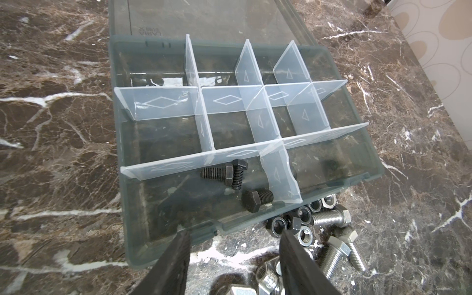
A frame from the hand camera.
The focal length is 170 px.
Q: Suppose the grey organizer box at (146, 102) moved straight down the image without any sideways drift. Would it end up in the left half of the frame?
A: yes
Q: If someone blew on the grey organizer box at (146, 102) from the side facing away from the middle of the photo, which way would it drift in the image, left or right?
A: right
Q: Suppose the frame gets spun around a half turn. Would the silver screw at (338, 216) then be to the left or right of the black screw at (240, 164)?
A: left
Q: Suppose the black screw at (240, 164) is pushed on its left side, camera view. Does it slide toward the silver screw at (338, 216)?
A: yes
